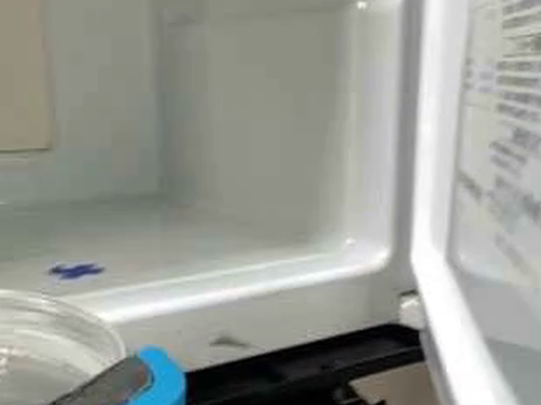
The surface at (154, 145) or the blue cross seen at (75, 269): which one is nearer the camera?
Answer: It looks like the blue cross seen at (75, 269) is nearer.
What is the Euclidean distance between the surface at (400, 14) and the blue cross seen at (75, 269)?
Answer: Somewhere around 20.3 cm.
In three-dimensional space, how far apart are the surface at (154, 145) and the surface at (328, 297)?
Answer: They're about 25.2 cm apart.
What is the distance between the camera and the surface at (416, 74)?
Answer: Estimated at 39.0 cm.
